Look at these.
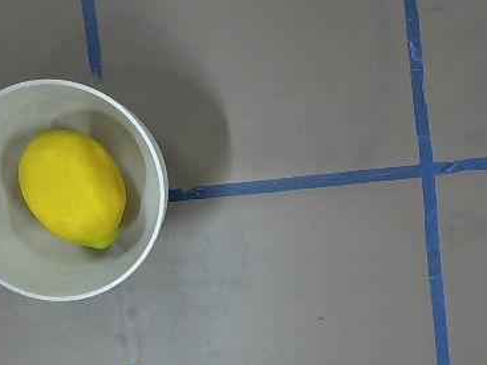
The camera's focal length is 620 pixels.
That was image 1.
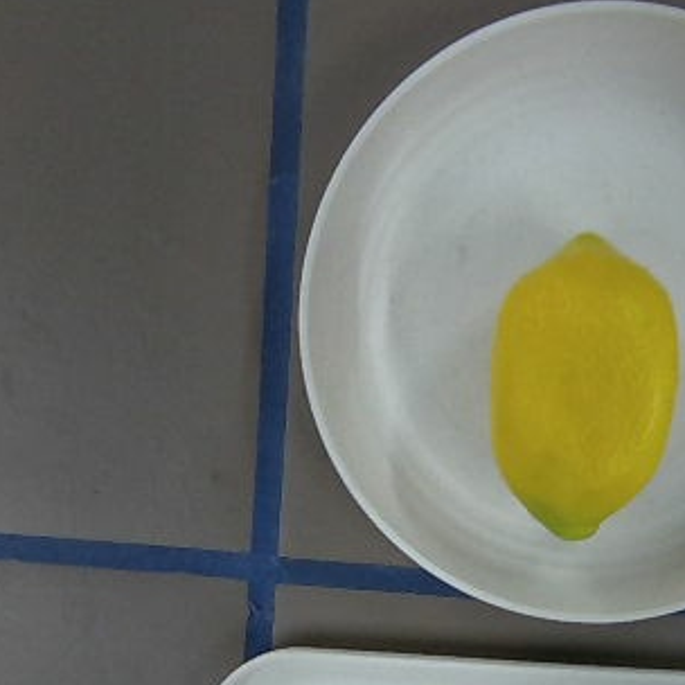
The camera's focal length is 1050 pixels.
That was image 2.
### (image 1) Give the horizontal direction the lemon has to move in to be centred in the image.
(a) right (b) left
a

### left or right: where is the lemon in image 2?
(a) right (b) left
a

